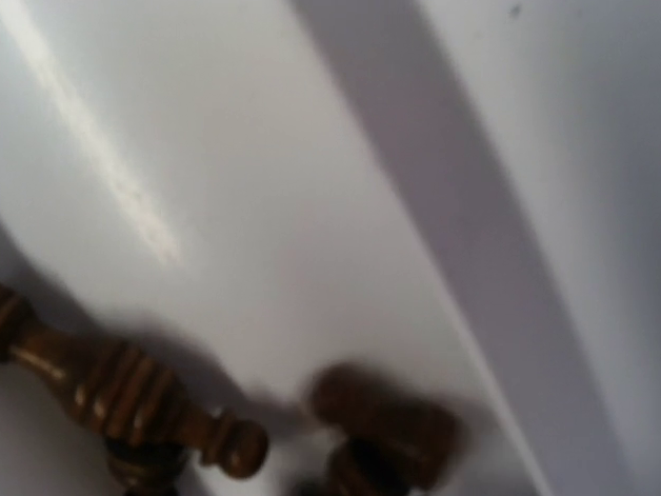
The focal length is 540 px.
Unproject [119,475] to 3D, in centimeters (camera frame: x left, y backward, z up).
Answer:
(3.8, -8.8, -4.1)

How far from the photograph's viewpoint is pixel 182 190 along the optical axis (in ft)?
0.276

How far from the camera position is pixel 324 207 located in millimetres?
85

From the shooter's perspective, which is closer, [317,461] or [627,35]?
[627,35]

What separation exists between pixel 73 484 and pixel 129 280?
39 mm

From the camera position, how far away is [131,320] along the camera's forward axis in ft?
0.299

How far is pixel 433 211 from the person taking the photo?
0.084m

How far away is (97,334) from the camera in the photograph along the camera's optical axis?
3.60 inches

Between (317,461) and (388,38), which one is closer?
(388,38)

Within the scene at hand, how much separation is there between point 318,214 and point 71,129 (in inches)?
1.68

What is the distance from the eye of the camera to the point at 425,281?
0.289 ft

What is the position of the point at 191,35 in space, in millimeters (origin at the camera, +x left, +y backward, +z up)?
(21, -77, 32)

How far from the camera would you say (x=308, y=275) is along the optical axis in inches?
3.47

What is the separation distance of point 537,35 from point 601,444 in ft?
0.262

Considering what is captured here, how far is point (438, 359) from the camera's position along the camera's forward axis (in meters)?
0.093

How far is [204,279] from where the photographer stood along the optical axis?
0.089 metres

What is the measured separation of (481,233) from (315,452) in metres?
0.052

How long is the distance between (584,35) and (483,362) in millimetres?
57

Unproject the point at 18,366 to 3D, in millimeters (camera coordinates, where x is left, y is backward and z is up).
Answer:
(55, -85, -21)

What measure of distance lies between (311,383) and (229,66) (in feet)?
0.182
